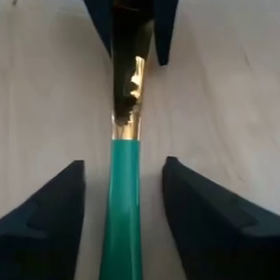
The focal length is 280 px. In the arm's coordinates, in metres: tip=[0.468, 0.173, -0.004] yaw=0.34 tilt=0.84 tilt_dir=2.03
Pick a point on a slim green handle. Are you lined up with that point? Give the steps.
Slim green handle: at (125, 187)
Going straight down, the gripper lands at: (126, 176)
Offset right in the picture: about 0.000 m
Offset up in the picture: about -0.006 m
Picture right, in the arm's axes = (cos(yaw), sin(yaw)) = (cos(0.34), sin(0.34)) = (0.943, 0.333)
Picture up, in the arm's axes = (-sin(yaw), cos(yaw)) = (-0.333, 0.943)
Move = offset right * picture right + offset up * picture up = 0.000 * (0.943, 0.333) + (-0.006) * (-0.333, 0.943) = (0.002, -0.006) m
Target = tip + move = (0.468, 0.173) + (0.002, -0.006) = (0.470, 0.167) m
Length of the move = sqrt(0.002^2 + (-0.006)^2) = 0.006 m
Lined up (within 0.02 m)? 0.006 < 0.02, so yes
